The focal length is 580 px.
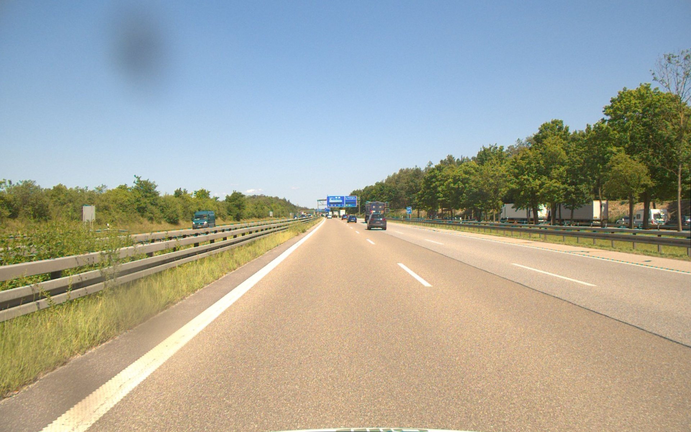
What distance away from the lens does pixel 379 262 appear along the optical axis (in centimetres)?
1825

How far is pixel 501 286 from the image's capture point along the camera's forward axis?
12.4 metres

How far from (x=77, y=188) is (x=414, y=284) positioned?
7553 cm

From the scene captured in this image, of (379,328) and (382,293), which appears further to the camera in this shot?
(382,293)

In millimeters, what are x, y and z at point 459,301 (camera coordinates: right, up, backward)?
(1899, -1491, -10170)

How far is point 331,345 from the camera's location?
673 centimetres

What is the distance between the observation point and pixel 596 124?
2029 inches

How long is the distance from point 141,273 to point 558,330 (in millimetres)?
6930

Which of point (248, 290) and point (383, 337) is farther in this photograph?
point (248, 290)

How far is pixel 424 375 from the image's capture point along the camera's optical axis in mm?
5535

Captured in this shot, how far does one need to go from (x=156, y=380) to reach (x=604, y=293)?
8977 mm

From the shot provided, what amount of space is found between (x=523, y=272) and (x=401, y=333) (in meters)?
8.71

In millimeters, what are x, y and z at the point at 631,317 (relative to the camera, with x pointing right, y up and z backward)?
(4176, -1486, -8645)

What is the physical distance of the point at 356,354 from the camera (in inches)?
250

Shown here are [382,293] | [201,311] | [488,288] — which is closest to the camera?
[201,311]

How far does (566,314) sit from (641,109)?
4461 centimetres

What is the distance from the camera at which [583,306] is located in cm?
965

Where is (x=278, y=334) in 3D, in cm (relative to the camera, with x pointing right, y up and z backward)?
(-92, -147, -731)

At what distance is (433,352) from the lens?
646 cm

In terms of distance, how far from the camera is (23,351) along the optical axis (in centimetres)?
525

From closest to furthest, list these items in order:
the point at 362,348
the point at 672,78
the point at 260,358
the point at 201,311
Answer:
the point at 260,358 → the point at 362,348 → the point at 201,311 → the point at 672,78

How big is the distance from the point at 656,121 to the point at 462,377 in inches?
1874
